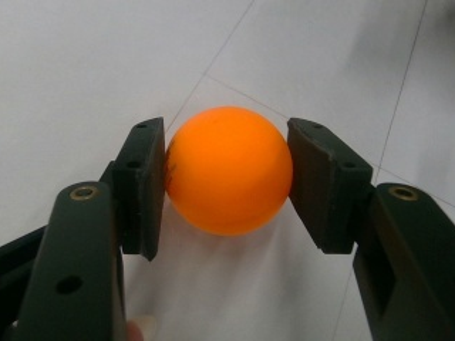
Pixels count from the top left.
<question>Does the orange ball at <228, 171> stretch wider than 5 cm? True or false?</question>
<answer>False</answer>
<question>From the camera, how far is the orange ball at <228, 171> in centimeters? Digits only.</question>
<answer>7.4</answer>
